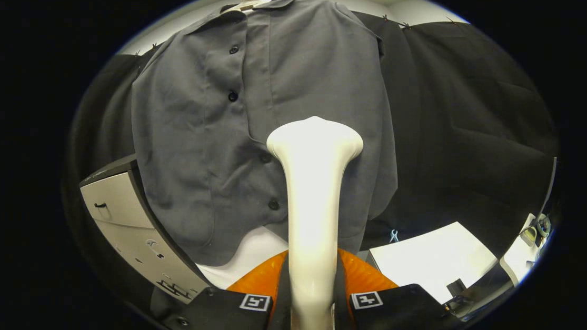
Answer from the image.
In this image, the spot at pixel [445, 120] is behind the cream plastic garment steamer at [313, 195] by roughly 20.2 inches.
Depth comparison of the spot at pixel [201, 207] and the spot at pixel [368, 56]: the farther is the spot at pixel [201, 207].
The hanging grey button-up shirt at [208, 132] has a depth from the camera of 8.9 inches.
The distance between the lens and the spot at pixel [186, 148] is 9.0 inches.
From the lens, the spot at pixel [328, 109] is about 8.4 inches away.
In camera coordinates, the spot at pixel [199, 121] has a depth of 8.8 inches.
